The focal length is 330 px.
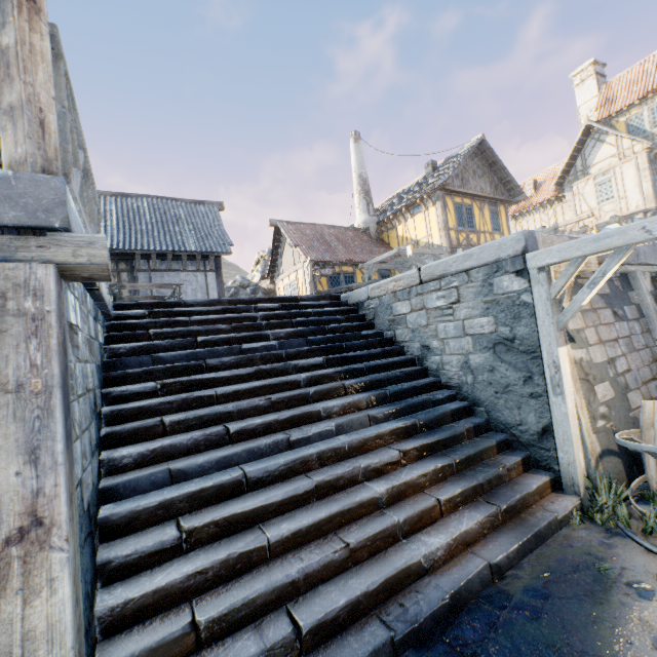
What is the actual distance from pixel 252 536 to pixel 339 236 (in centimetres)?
1759

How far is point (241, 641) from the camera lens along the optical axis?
2.15 metres

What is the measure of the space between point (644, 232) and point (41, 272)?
15.2 feet

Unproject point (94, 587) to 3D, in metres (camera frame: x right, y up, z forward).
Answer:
(-1.54, -1.70, 2.16)

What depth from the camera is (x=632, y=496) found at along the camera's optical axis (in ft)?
12.4

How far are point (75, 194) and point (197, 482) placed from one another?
2.49 metres

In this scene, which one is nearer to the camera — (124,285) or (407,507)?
(407,507)

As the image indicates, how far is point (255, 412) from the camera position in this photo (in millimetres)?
3965

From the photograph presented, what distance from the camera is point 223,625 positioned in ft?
7.25

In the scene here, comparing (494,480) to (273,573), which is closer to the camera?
(273,573)

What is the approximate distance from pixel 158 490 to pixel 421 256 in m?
16.6

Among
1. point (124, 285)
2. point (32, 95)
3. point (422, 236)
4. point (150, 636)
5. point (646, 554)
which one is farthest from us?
point (422, 236)

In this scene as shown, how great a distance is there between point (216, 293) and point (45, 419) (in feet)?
40.5

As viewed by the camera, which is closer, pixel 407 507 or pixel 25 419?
pixel 25 419

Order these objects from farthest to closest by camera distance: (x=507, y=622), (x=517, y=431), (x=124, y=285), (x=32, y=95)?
(x=124, y=285) > (x=517, y=431) > (x=507, y=622) > (x=32, y=95)

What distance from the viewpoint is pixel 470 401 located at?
190 inches

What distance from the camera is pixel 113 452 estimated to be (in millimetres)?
3098

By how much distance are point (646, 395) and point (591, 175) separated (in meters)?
21.1

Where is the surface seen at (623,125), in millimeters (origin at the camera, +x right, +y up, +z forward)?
(16719, 11485, 18609)

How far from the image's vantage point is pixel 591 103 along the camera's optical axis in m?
21.2

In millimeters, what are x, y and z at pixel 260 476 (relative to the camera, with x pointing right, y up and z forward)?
(-659, -1432, 3172)

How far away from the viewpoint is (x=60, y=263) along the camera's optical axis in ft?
5.86

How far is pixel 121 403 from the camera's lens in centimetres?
372
